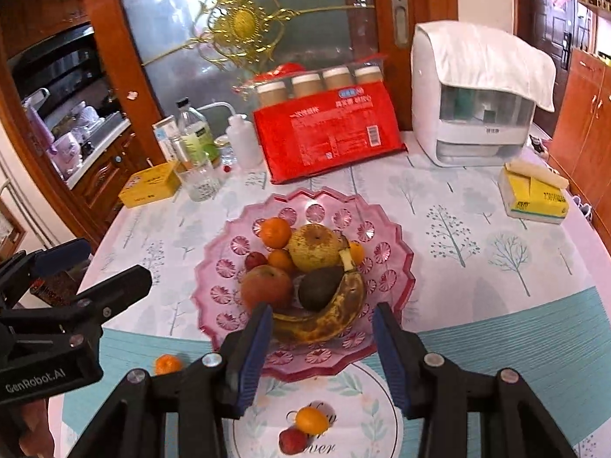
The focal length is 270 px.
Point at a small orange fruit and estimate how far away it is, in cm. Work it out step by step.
Location: (276, 231)
Endpoints: (274, 248), (277, 217)
Apparent span = sqrt((277 - 274)^2 + (248 - 217)^2) = 31 px
Real span ≈ 4.5 cm
Depth = focal length * real span / apparent span = 270 * 4.5 / 31 = 39.2 cm
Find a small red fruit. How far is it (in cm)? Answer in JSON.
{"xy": [293, 441], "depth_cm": 21.8}
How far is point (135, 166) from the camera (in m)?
1.424
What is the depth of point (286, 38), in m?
0.482
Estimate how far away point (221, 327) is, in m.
0.290
